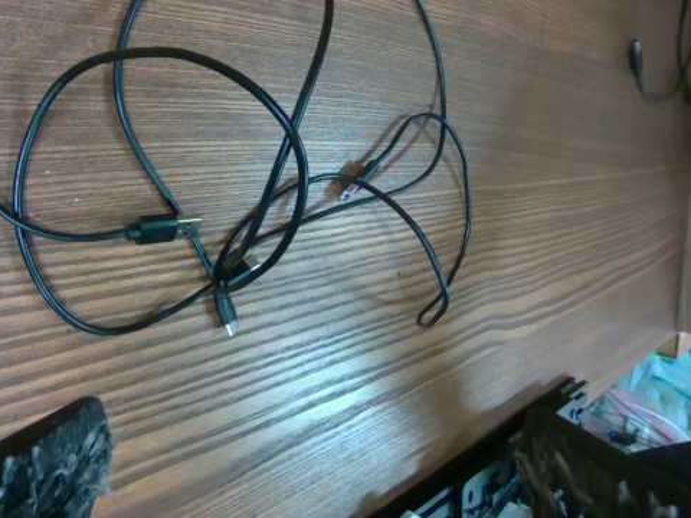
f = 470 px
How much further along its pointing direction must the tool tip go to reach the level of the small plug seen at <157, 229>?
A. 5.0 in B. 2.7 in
A
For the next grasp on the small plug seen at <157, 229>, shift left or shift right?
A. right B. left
B
